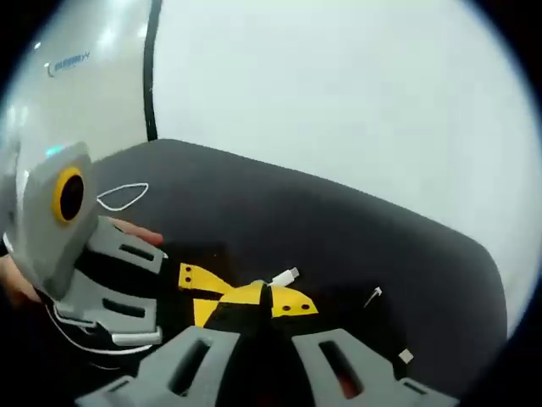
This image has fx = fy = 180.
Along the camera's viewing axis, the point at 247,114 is 14.2 in out.
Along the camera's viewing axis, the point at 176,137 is 23.3 in out.
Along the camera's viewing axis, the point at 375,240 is 7.0 in out.
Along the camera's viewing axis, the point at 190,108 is 18.7 in out.
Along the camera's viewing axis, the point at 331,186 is 11.5 in out.
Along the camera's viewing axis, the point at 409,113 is 7.1 in out.
